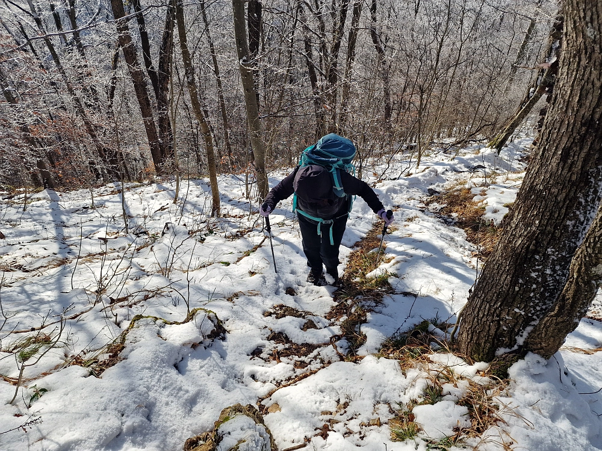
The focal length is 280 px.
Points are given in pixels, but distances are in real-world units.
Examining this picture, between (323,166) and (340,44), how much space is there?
6208mm

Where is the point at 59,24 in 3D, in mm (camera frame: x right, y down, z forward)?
(-9987, -8296, 11719)

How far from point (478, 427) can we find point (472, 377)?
1.26 ft

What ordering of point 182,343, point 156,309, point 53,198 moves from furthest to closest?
point 53,198, point 156,309, point 182,343

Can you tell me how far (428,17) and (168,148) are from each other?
33.9 ft

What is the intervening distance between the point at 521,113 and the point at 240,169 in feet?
26.7

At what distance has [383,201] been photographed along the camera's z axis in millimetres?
6363

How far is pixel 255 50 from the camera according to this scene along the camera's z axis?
7.48m

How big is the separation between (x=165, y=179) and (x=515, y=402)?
36.2ft

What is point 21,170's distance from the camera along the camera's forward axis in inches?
329

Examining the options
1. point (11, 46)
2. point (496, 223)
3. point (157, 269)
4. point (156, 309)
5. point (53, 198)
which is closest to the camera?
point (156, 309)

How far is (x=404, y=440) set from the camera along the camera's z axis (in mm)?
1727

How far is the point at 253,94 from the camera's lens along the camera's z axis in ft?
16.9

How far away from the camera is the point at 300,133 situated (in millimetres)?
12680

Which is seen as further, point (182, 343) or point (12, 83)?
point (12, 83)

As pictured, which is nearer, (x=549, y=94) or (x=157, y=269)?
(x=549, y=94)

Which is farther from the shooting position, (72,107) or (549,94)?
(72,107)

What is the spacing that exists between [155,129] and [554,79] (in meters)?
11.8

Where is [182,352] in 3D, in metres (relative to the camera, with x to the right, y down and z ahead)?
(-0.91, 0.98, 2.19)

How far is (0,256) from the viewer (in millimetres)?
4363

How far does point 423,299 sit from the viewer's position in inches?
124

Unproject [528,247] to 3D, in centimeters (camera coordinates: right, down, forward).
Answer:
(143, 14, 178)

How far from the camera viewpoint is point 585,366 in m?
2.24
